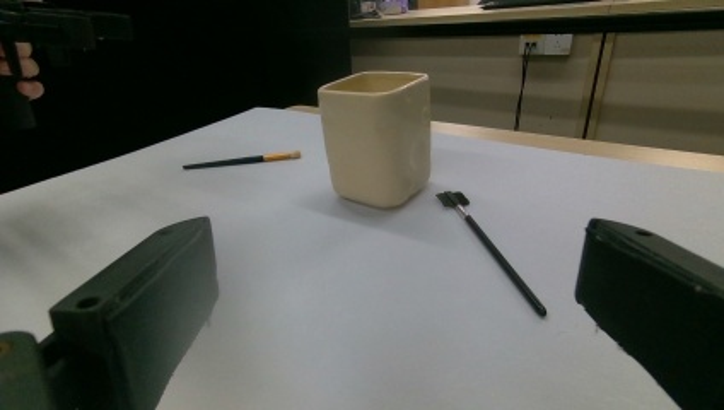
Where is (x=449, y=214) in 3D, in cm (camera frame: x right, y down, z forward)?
(8.1, 0.8, 33.6)

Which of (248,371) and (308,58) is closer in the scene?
(248,371)

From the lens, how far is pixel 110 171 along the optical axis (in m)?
0.515

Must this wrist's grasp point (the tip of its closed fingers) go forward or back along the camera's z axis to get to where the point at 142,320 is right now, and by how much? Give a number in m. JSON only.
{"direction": "back", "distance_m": 0.050}

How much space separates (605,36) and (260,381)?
4.797ft

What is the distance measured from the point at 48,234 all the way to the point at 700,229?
586mm

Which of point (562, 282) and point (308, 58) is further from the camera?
point (308, 58)

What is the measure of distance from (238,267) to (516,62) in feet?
4.584

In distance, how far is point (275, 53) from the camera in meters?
1.309

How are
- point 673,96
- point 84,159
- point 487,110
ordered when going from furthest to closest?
point 487,110, point 673,96, point 84,159

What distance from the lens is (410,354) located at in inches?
8.39

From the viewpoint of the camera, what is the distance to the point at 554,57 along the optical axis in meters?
1.304

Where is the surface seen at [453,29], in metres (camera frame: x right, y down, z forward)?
(0.278, -0.525, 1.104)

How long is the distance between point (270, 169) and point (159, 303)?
409 millimetres

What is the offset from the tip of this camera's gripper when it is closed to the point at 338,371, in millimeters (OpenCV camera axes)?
(-21, 86, 96)

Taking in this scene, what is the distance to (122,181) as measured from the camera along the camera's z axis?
478 millimetres

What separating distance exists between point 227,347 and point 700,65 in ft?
4.893

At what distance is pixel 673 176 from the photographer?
1.151 feet

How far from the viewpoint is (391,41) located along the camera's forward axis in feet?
5.302

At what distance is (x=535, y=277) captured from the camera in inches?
10.09

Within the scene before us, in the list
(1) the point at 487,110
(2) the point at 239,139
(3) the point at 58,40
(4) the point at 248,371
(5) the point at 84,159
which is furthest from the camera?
(1) the point at 487,110

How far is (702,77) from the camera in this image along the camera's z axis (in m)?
1.109

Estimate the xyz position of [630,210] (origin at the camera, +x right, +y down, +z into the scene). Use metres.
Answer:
(0.229, 0.005, 0.311)

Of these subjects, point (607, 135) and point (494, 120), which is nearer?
point (607, 135)

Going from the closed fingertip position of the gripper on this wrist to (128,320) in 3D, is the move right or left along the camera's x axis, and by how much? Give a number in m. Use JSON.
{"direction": "left", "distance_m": 0.046}

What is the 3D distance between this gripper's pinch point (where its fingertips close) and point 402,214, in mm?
233

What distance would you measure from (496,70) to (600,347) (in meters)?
1.419
